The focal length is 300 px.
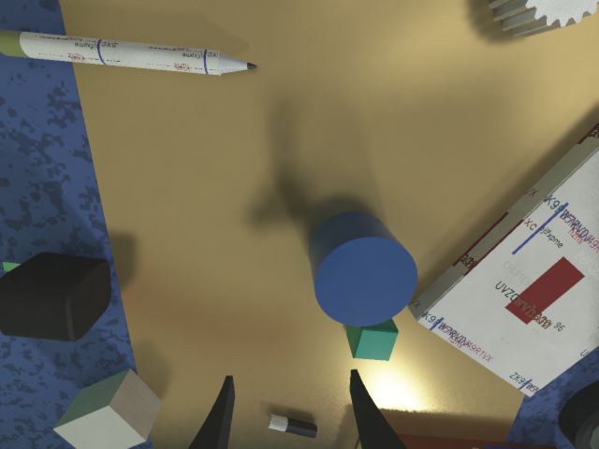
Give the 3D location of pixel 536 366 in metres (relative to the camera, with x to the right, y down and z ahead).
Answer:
(0.189, 0.113, 0.240)

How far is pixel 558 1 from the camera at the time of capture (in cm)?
14.2

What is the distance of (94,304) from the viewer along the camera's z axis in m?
0.19

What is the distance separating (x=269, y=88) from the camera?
0.17 meters

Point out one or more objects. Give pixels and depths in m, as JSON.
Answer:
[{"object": "battery", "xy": [292, 426], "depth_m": 0.261}, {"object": "plug", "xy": [53, 296], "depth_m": 0.164}, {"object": "cylinder", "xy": [360, 269], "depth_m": 0.167}, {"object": "block", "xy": [372, 340], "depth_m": 0.207}, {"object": "marker", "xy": [118, 53], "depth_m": 0.151}, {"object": "book", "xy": [529, 280], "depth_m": 0.209}]

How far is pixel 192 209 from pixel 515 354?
26.5 cm

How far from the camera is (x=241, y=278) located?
0.703 feet

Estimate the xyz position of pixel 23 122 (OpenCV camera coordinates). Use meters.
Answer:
(-0.157, -0.058, 0.171)

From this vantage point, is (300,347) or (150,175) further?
(300,347)

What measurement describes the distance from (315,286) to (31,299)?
0.15 m

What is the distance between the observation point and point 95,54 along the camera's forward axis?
0.494ft

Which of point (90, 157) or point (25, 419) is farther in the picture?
point (25, 419)

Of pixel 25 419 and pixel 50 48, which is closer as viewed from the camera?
pixel 50 48

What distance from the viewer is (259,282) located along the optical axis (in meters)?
0.22

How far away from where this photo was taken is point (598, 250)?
20.3 centimetres

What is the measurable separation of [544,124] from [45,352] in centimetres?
38.3

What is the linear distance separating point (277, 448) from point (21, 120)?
32.3 centimetres

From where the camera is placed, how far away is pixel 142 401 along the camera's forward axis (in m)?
0.24
